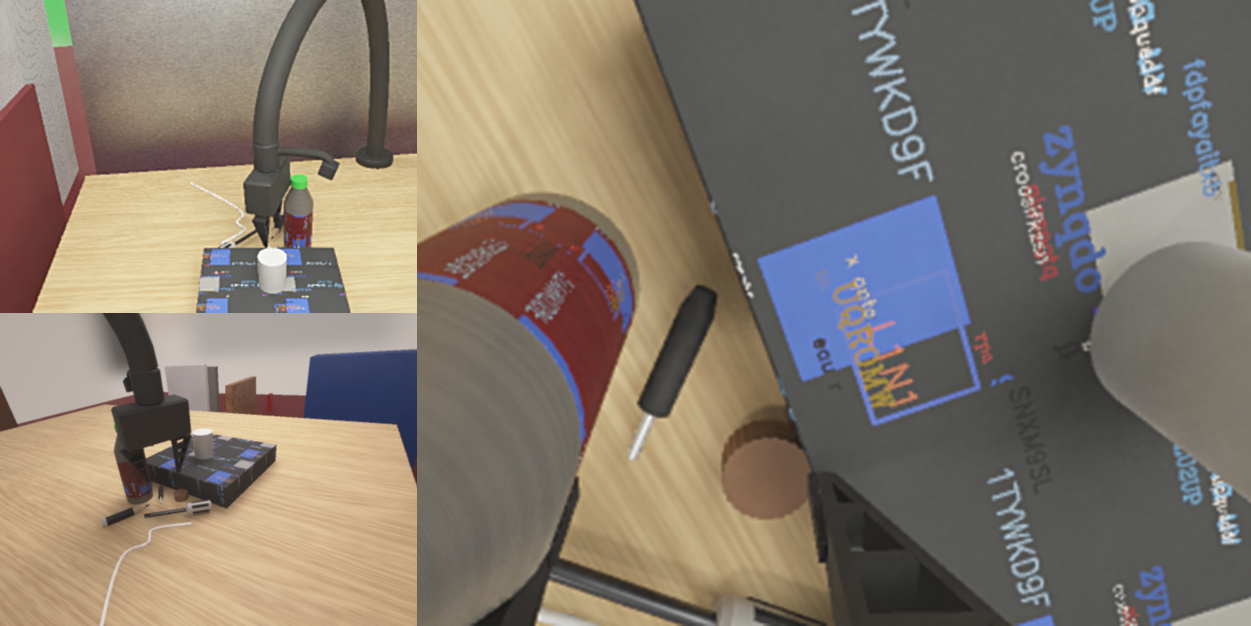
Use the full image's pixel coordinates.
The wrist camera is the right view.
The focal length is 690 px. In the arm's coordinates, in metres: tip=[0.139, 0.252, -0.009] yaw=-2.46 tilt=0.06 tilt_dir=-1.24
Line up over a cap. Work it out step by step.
Cap: pixel (766, 470)
Spot straight below the gripper: (698, 400)
Error right in the image: about 0.020 m
Error up in the image: about -0.018 m
Image right, in the arm's axes = (cos(yaw), sin(yaw)) = (cos(-2.46), sin(-2.46)) = (-0.777, -0.630)
Image up, in the arm's axes = (-sin(yaw), cos(yaw)) = (0.630, -0.777)
Move = error right * image right + error up * image up = 0.020 * (-0.777, -0.630) + (-0.018) * (0.630, -0.777) = (-0.027, 0.001) m
New position = tip + move = (0.139, 0.252) + (-0.027, 0.001) = (0.112, 0.253) m
Length of the move = sqrt((-0.027)^2 + 0.001^2) = 0.027 m
Already lined up (within 0.02 m)? 0.027 >= 0.02, so no
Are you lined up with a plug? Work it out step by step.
Plug: pixel (674, 361)
Spot straight below the gripper: (698, 400)
Error right in the image: about -0.006 m
Error up in the image: about 0.016 m
Image right, in the arm's axes = (cos(yaw), sin(yaw)) = (cos(-2.46), sin(-2.46)) = (-0.777, -0.630)
Image up, in the arm's axes = (-sin(yaw), cos(yaw)) = (0.630, -0.777)
Move = error right * image right + error up * image up = -0.006 * (-0.777, -0.630) + 0.016 * (0.630, -0.777) = (0.015, -0.009) m
New position = tip + move = (0.139, 0.252) + (0.015, -0.009) = (0.154, 0.243) m
Length of the move = sqrt(0.015^2 + (-0.009)^2) = 0.017 m
Lined up (within 0.02 m)? 0.017 < 0.02, so yes
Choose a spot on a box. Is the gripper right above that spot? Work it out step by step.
Box: pixel (1002, 189)
Spot straight below the gripper: (698, 400)
Error right in the image: about 0.070 m
Error up in the image: about 0.070 m
Image right, in the arm's axes = (cos(yaw), sin(yaw)) = (cos(-2.46), sin(-2.46)) = (-0.777, -0.630)
Image up, in the arm's axes = (-sin(yaw), cos(yaw)) = (0.630, -0.777)
Move = error right * image right + error up * image up = 0.070 * (-0.777, -0.630) + 0.070 * (0.630, -0.777) = (-0.010, -0.098) m
New position = tip + move = (0.139, 0.252) + (-0.010, -0.098) = (0.129, 0.154) m
Length of the move = sqrt((-0.010)^2 + (-0.098)^2) = 0.099 m
Lined up (within 0.02 m)? 0.099 >= 0.02, so no
